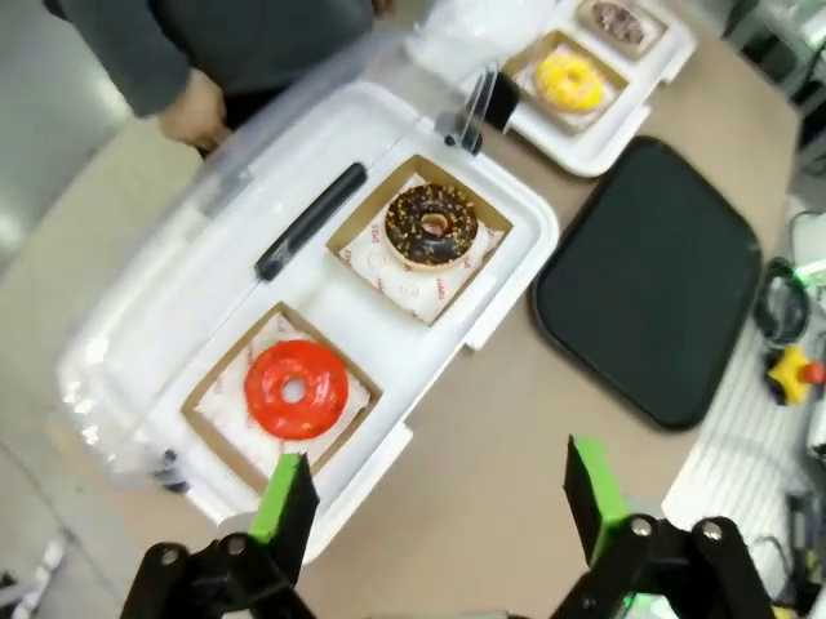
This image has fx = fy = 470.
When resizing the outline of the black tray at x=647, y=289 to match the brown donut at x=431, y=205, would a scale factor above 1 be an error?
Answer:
yes
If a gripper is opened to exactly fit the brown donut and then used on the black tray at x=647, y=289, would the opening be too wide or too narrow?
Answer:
too narrow
